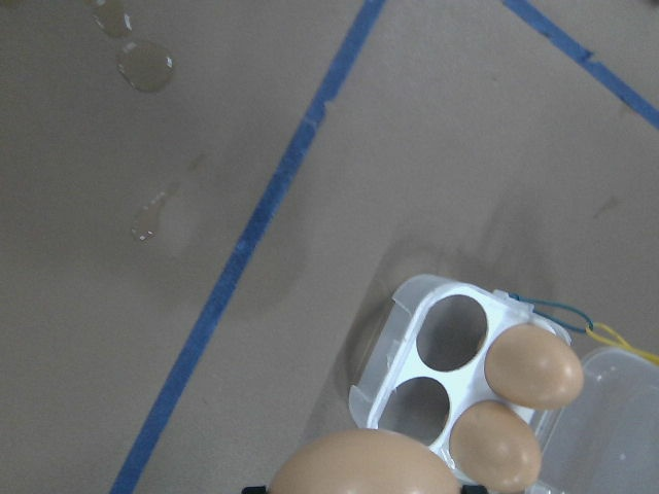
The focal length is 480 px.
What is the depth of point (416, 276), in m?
0.274
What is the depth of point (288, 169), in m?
0.243
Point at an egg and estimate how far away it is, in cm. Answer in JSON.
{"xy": [362, 460], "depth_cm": 14.2}
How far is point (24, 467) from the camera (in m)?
0.224
